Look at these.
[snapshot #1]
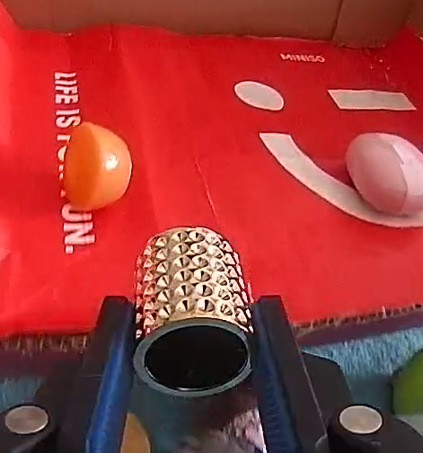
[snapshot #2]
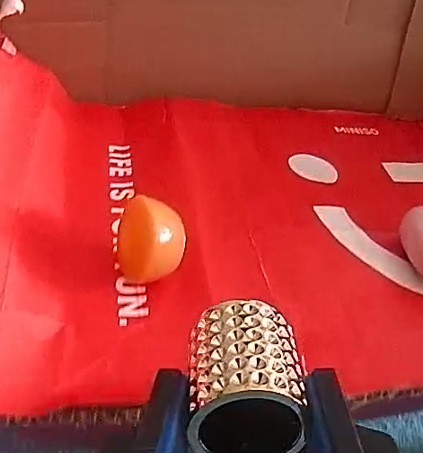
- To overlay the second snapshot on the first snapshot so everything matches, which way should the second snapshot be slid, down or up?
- Up.
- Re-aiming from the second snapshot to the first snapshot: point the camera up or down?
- Down.
